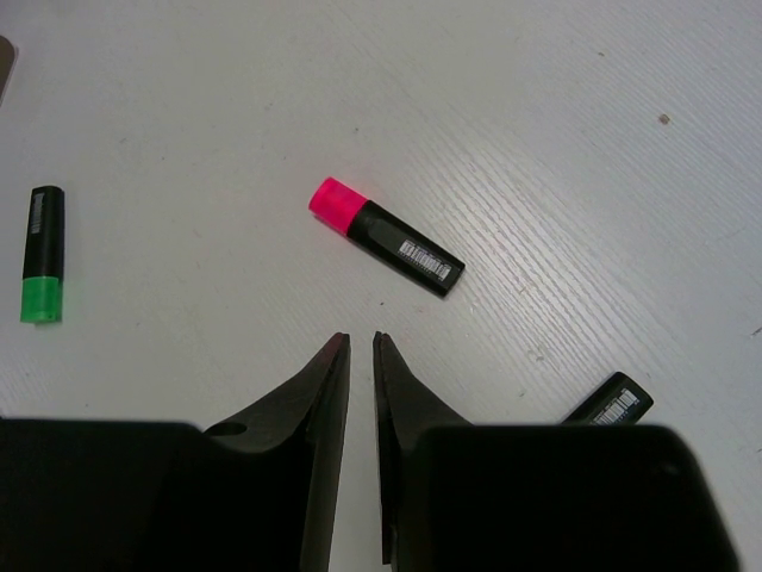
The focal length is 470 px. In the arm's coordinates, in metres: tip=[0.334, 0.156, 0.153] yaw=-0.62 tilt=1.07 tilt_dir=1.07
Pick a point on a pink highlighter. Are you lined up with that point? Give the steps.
Pink highlighter: pixel (383, 236)
Going straight down, the gripper lands at: (421, 359)
Gap right in the image ~ -0.019 m
Gap up in the image ~ 0.073 m
Image right, in the arm's axes = (cos(yaw), sin(yaw)) = (cos(-0.62), sin(-0.62)) = (0.814, -0.581)
Image up, in the arm's axes = (-sin(yaw), cos(yaw)) = (0.581, 0.814)
Move = gap right * image right + gap up * image up = -0.019 * (0.814, -0.581) + 0.073 * (0.581, 0.814) = (0.027, 0.070) m
Goal = tip + move = (0.334, 0.156) + (0.027, 0.070) = (0.361, 0.226) m
Length of the move = sqrt(0.027**2 + 0.070**2) = 0.075 m
Lined up (within 0.02 m)? 0.075 >= 0.02, so no
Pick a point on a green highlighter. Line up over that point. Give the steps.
Green highlighter: pixel (44, 253)
Going straight down, the gripper lands at: (421, 359)
Gap right in the image ~ -0.280 m
Gap up in the image ~ 0.078 m
Image right, in the arm's axes = (cos(yaw), sin(yaw)) = (cos(-0.62), sin(-0.62)) = (0.814, -0.581)
Image up, in the arm's axes = (-sin(yaw), cos(yaw)) = (0.581, 0.814)
Move = gap right * image right + gap up * image up = -0.280 * (0.814, -0.581) + 0.078 * (0.581, 0.814) = (-0.183, 0.226) m
Goal = tip + move = (0.334, 0.156) + (-0.183, 0.226) = (0.151, 0.382) m
Length of the move = sqrt((-0.183)**2 + 0.226**2) = 0.291 m
Lined up before moving (within 0.02 m)? 0.291 >= 0.02, so no
